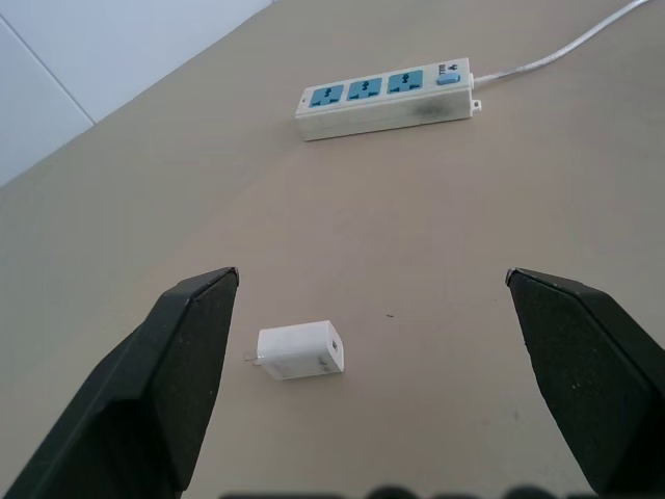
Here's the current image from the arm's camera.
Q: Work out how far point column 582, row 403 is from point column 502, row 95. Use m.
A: 0.371 m
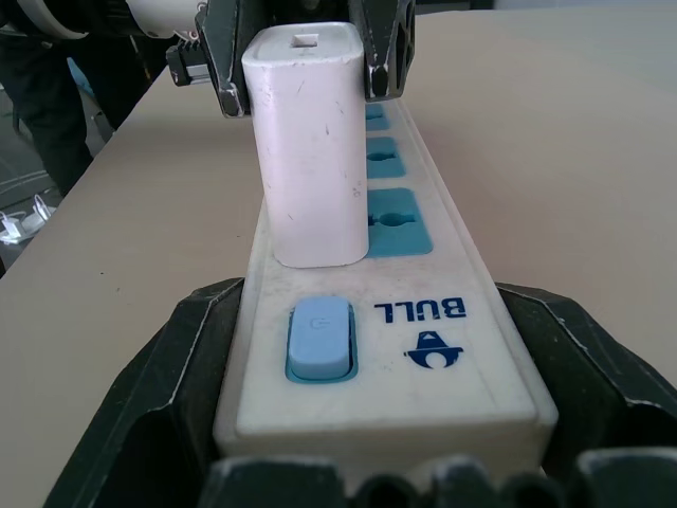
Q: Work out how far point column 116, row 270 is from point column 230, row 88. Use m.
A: 0.115 m
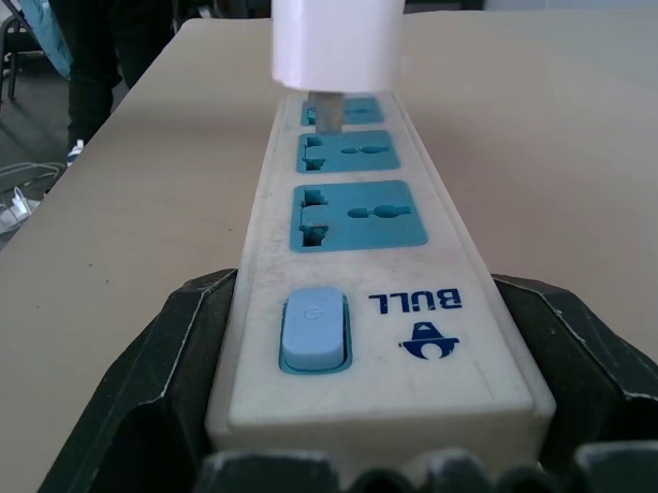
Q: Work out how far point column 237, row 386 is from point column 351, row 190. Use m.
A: 0.065 m
